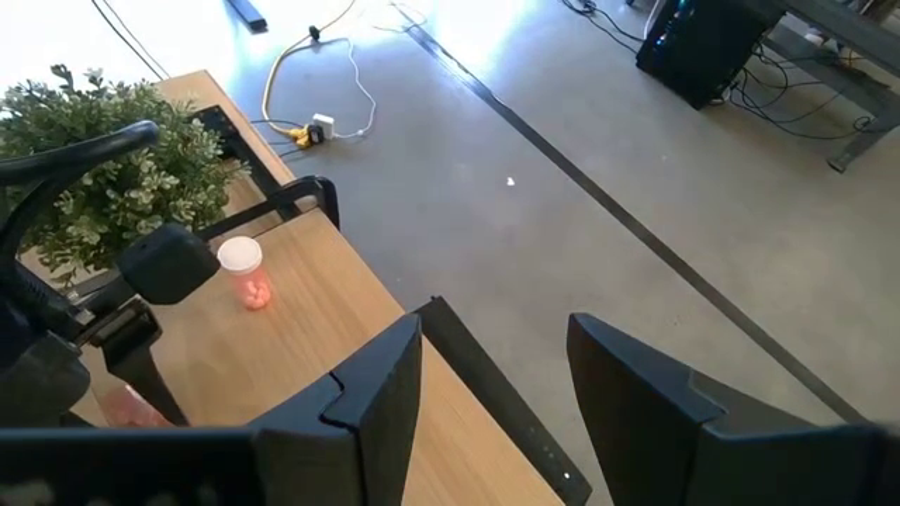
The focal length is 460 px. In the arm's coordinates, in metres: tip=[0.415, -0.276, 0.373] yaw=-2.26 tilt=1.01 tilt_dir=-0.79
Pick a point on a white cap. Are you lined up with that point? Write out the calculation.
White cap: at (239, 253)
Spot straight below the gripper: (418, 495)
Error right in the picture ≈ -0.129 m
Error up in the picture ≈ 0.125 m
Picture right, in the arm's axes = (cos(yaw), sin(yaw)) = (cos(-2.26), sin(-2.26)) = (-0.636, -0.772)
Picture up, in the arm's axes = (-sin(yaw), cos(yaw)) = (0.772, -0.636)
Move = error right · picture right + error up · picture up = -0.129 · (-0.636, -0.772) + 0.125 · (0.772, -0.636) = (0.179, 0.020) m
New position = tip + move = (0.415, -0.276) + (0.179, 0.020) = (0.594, -0.256) m
Distance to move = √(0.179² + 0.020²) = 0.180 m
Lined up (within 0.02 m)? 0.180 ≥ 0.02, so no
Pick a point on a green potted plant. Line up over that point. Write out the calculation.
Green potted plant: at (155, 180)
Spot straight below the gripper: (418, 495)
Error right in the picture ≈ -0.217 m
Error up in the picture ≈ 0.199 m
Picture right, in the arm's axes = (cos(yaw), sin(yaw)) = (cos(-2.26), sin(-2.26)) = (-0.636, -0.772)
Picture up, in the arm's axes = (-sin(yaw), cos(yaw)) = (0.772, -0.636)
Move = error right · picture right + error up · picture up = -0.217 · (-0.636, -0.772) + 0.199 · (0.772, -0.636) = (0.292, 0.041) m
New position = tip + move = (0.415, -0.276) + (0.292, 0.041) = (0.707, -0.235) m
Distance to move = √(0.292² + 0.041²) = 0.295 m
Already lined up (within 0.02 m)? 0.295 ≥ 0.02, so no
